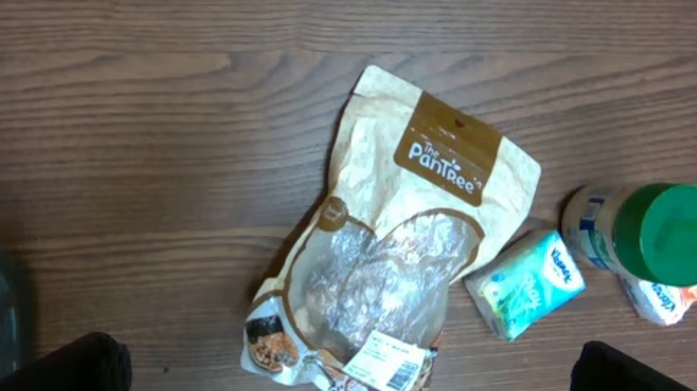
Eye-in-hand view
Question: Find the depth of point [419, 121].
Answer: 323 mm

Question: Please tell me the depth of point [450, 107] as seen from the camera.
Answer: 339 mm

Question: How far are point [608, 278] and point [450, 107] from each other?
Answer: 192 mm

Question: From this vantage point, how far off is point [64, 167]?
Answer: 310 mm

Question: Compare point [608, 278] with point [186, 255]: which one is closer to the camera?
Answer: Point [186, 255]

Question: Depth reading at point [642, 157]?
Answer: 377 mm

